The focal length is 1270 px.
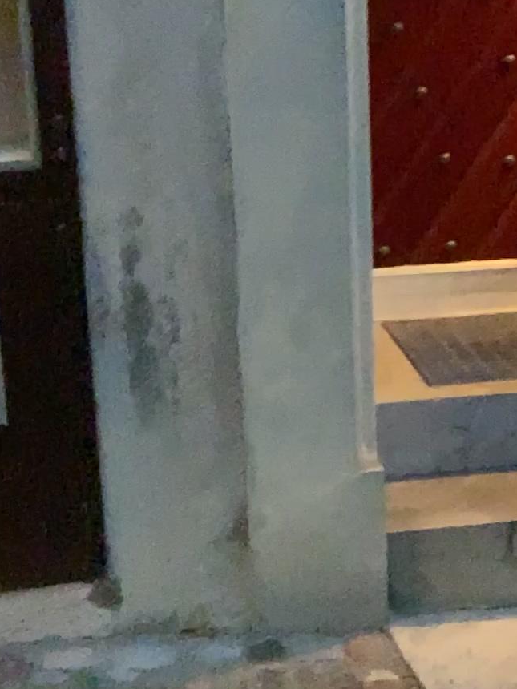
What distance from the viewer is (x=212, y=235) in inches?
91.2

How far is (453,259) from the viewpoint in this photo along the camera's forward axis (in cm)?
339

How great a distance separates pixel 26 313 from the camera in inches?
90.4

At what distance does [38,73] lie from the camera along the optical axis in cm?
219

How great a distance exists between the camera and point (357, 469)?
2.50 meters

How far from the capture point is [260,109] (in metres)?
2.26

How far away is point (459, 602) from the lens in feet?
8.56

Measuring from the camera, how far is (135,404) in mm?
2392

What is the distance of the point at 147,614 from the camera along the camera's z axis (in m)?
2.52
